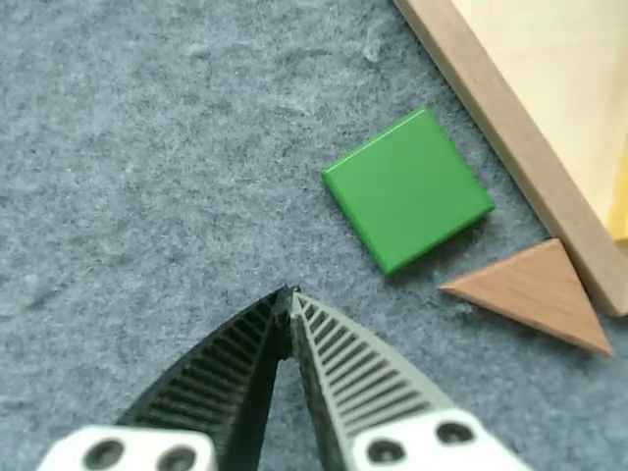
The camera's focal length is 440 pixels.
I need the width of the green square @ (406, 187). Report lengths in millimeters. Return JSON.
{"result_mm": 35}
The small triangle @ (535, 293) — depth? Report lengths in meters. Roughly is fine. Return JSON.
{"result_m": 0.12}
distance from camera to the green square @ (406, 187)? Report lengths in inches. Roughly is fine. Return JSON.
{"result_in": 5}
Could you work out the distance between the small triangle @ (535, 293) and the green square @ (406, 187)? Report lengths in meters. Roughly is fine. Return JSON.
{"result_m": 0.04}
